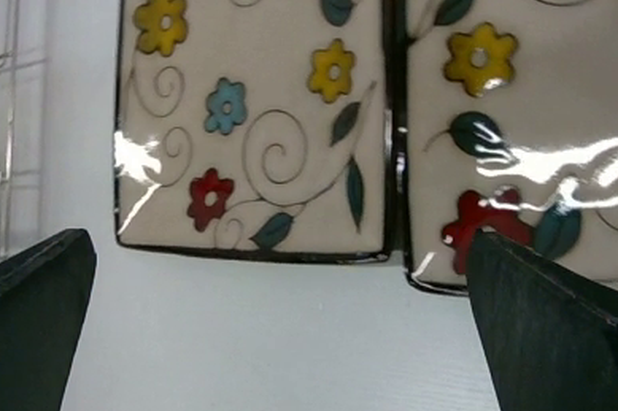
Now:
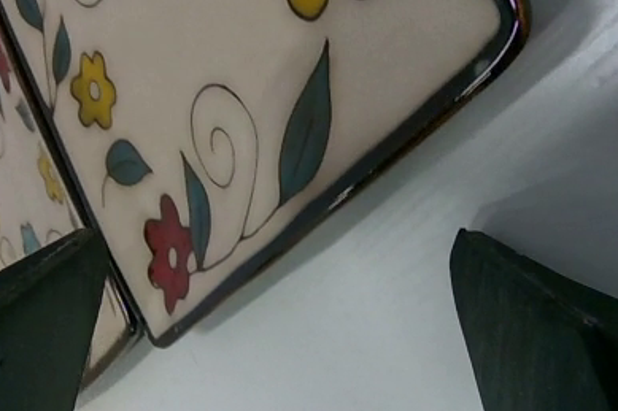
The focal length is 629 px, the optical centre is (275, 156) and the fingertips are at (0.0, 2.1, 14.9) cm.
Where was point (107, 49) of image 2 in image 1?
[529, 44]
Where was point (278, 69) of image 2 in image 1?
out of view
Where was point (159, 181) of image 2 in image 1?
[513, 173]
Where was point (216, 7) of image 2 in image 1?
out of view
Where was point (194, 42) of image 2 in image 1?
out of view
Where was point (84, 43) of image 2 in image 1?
[498, 18]
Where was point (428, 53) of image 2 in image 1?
out of view
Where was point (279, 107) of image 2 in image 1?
out of view
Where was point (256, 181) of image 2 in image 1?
out of view
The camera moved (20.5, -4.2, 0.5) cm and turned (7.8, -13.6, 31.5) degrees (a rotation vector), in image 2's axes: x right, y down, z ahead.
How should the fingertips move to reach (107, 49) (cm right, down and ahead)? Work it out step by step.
In image 1: (529, 44)
Lens distortion: small
Without the rotation = (529, 44) rotated by (-7.8, 13.6, -31.5) degrees = (618, -49)
Parallax in x = 618 - 107 = 511 px
Pixels from centre = 618 - 275 = 343 px
Depth = (focal length · move right - pixels from centre · move ahead) / parallax = (629 · 20.5 - 343 · 0.5) / 511 = (12894.5 - 171.5) / 511 = 12723 / 511 = 24.9 cm
Right of the camera = (x - centre x) · depth / focal length = (107 - 275) · 24.9 / 629 = -6.7 cm
Down from the camera = (y - centre y) · depth / focal length = (49 - 156) · 24.9 / 629 = -4.2 cm
From the fingertips = (right, down, depth) - fingertips = (-6.7, -4.2, 24.9) - (0.0, 2.1, 14.9) = (-6.7, -6.3, 10.0) cm
Between the fingers? no
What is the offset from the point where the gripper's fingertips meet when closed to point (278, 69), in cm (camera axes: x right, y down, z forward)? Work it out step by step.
In image 1: out of view, so can't triangulate
Depth by eye ≈ 17.1 cm
Right of the camera = (x - centre x) · depth / focal length = (278 - 275) · 17.1 / 629 = 0.1 cm
Down from the camera = (y - centre y) · depth / focal length = (69 - 156) · 17.1 / 629 = -2.4 cm
From the fingertips = (right, down, depth) - fingertips = (0.1, -2.4, 17.1) - (0.0, 2.1, 14.9) = (0.1, -4.5, 2.2) cm
Between the fingers? no
